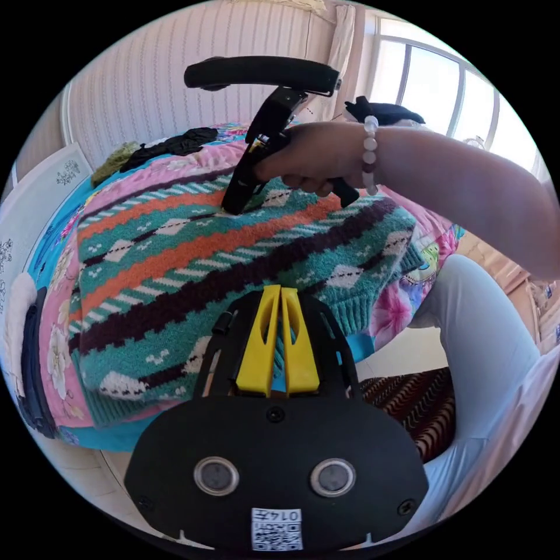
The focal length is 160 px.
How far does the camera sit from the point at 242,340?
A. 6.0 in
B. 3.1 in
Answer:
B
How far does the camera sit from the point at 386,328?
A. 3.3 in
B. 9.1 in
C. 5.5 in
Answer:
B
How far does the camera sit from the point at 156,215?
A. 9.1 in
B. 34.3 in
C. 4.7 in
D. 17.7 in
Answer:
A
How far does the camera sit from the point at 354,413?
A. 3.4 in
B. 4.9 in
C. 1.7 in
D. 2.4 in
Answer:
C
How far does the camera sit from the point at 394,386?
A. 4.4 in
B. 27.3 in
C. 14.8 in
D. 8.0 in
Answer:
C
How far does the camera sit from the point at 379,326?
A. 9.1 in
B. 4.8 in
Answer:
A
